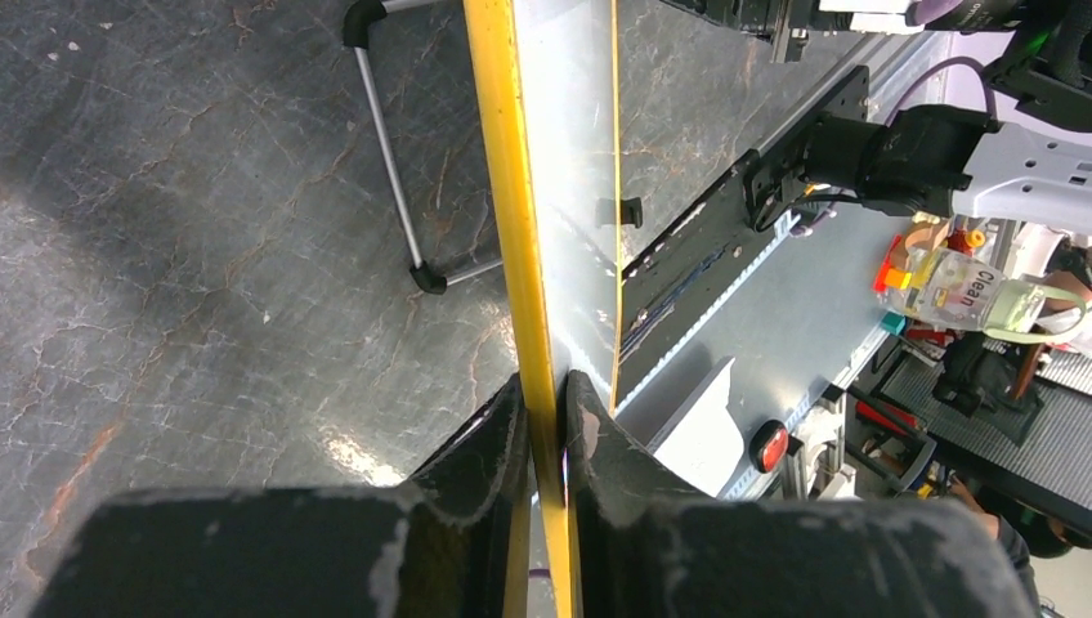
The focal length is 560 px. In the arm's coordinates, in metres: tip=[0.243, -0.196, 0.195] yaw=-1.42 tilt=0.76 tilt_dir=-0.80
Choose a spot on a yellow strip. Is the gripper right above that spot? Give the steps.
Yellow strip: at (498, 108)
Where the gripper would land: (322, 216)
Offset right in the picture ≈ -0.021 m (measured in the arm's xy plane; from this camera angle, the point appears right of the landing spot)
Offset up in the picture ≈ 0.072 m
Picture right, in the arm's axes = (cos(yaw), sin(yaw)) = (cos(-1.42), sin(-1.42)) = (0.150, -0.989)
Picture up, in the arm's axes = (-sin(yaw), cos(yaw)) = (0.989, 0.150)
Move = offset right × picture right + offset up × picture up = -0.021 × (0.150, -0.989) + 0.072 × (0.989, 0.150) = (0.068, 0.032) m
New position = tip + move = (0.243, -0.196) + (0.068, 0.032) = (0.311, -0.164) m
Length of the move = √(0.068² + 0.032²) = 0.075 m
Lined up (within 0.02 m)? 0.075 ≥ 0.02, so no
